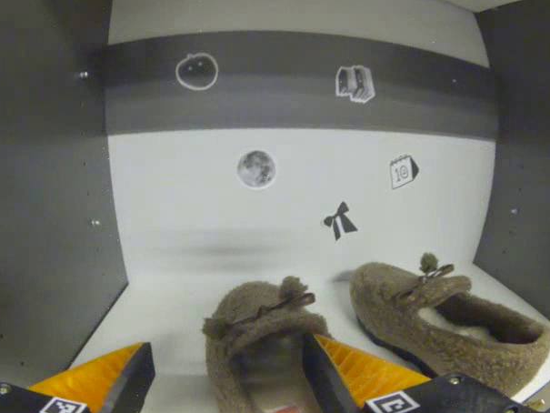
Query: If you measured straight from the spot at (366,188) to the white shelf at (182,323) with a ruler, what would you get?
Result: Just about 11.2in.
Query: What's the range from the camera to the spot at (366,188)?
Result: The spot at (366,188) sits about 13.8in away.
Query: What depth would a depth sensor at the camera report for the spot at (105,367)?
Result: Close to 4.1in.
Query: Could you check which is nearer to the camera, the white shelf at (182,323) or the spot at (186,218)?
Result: The white shelf at (182,323) is in front.
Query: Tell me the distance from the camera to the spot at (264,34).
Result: Roughly 10.6in.
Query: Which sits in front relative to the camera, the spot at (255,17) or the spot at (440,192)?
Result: The closer one is the spot at (255,17).
